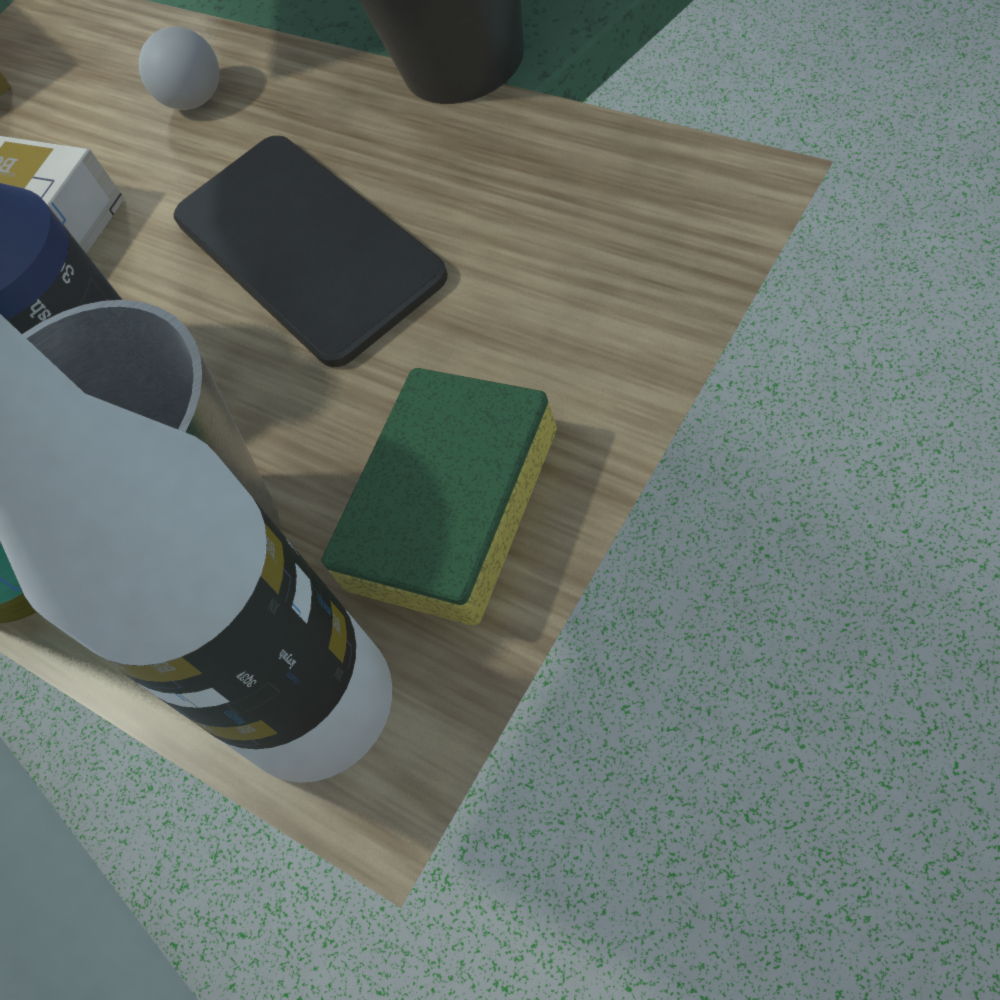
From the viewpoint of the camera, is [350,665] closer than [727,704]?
Yes

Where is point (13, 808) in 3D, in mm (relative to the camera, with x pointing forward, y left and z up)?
(1175, 521, -331)

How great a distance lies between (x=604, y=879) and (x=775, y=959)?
0.18 meters

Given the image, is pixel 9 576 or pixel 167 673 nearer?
pixel 167 673

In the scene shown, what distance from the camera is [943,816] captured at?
1.08 metres

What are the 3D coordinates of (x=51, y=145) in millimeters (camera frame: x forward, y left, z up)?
(543, 222, 176)

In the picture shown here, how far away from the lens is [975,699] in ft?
3.70

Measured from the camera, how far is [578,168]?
50.5 centimetres

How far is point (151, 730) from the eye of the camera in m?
0.41

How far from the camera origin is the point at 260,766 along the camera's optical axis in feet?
1.24

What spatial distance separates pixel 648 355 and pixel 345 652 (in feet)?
0.59

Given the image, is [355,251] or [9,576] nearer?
[9,576]

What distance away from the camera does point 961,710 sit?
3.690ft

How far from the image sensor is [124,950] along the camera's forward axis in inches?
43.00

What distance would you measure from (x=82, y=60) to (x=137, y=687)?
1.325 feet

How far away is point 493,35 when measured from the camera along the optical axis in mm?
516

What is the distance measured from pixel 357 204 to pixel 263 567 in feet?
0.88
